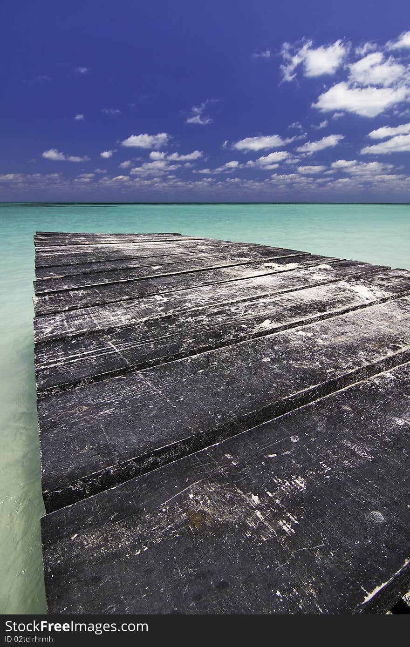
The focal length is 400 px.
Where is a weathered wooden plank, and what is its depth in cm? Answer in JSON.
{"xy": [194, 298], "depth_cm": 161.9}
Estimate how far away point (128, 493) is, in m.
0.720
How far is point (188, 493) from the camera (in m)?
0.717
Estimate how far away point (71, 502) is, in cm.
71.4
